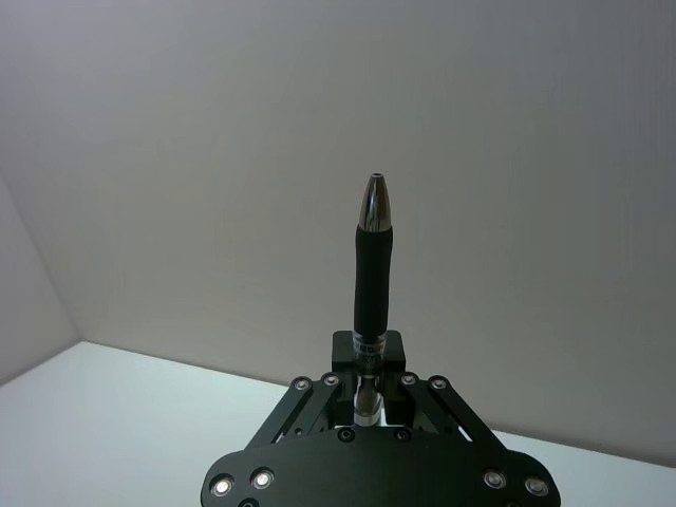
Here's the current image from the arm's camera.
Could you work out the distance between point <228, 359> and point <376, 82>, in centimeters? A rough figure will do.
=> 43cm.
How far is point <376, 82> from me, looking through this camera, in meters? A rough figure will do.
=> 0.32m.
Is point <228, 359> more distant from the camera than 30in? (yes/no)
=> No.
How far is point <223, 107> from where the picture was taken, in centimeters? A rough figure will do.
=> 41cm.
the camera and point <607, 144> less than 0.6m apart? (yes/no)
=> Yes.
